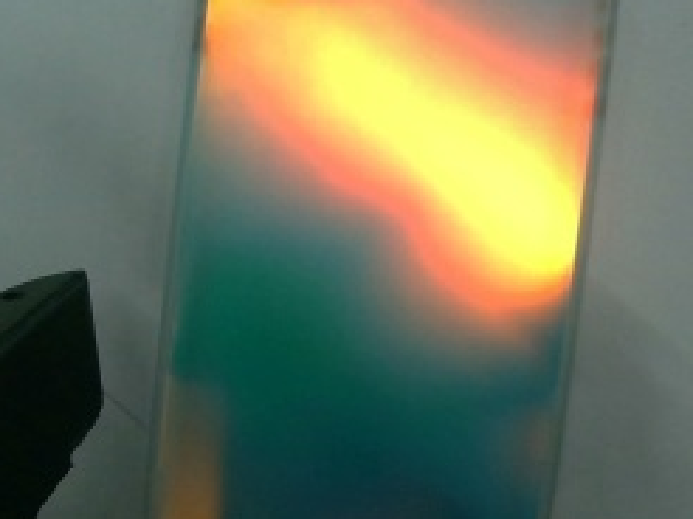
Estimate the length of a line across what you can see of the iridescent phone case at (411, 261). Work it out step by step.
Physical size ≈ 7.8 cm
Endpoints: (176, 233), (576, 281)
Size in pixels = √((576 - 176)² + (281 - 233)²) = 403 px
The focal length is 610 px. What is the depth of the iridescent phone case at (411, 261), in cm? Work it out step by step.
Distance = focal length × physical size / size in pixels = 610 × 7.8 / 403 = 11.8 cm
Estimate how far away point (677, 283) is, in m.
0.119
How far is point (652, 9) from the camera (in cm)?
11.8
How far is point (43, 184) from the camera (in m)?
0.119
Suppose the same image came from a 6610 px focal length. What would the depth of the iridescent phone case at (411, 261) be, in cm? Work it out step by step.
Distance = focal length × physical size / size in pixels = 6610 × 7.8 / 403 = 127.9 cm
